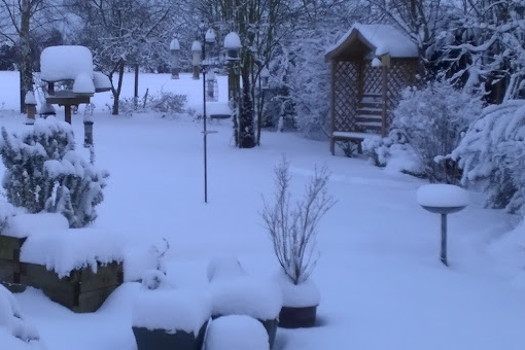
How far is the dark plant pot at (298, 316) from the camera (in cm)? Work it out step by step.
Opposite edges: (278, 317), (316, 316)
Real size ≈ 25.7 cm
Size in pixels = √((316 − 278)² + (317 − 316)²) = 38 px
Focal length ≈ 750 px
Distance = focal length × real size / size in pixels = 750 × 25.7 / 38 = 507.2 cm
